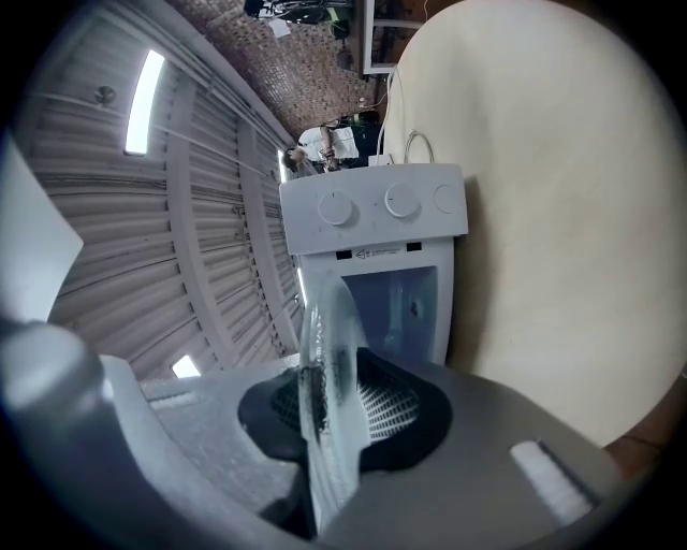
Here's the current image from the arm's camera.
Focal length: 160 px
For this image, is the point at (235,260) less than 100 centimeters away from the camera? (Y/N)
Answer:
N.
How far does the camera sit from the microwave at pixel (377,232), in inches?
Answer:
About 7.3 inches.
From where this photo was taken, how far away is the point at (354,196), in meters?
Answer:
About 0.171 meters.
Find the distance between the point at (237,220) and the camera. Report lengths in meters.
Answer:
About 2.322 meters.
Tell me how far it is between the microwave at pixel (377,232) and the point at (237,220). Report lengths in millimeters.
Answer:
About 2947 millimeters.
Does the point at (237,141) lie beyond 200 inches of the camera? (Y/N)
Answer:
N.
